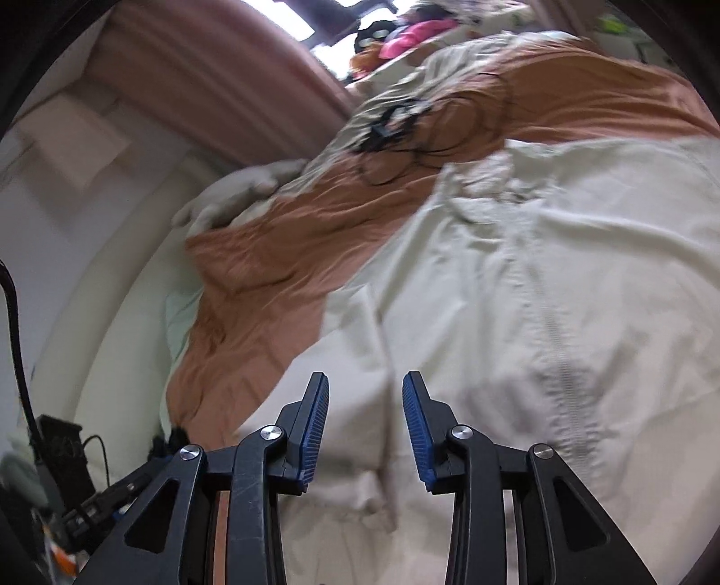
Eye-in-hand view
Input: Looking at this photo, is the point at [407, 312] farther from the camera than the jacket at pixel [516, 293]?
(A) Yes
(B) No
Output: (A)
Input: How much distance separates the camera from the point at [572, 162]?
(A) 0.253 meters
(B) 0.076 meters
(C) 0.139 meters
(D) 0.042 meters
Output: (A)
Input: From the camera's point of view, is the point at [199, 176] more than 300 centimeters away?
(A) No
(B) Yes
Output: (A)
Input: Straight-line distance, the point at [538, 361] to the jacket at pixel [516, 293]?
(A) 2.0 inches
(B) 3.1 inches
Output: (B)
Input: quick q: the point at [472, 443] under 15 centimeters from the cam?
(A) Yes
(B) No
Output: (A)
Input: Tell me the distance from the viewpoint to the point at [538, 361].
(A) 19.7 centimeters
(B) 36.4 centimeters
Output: (A)
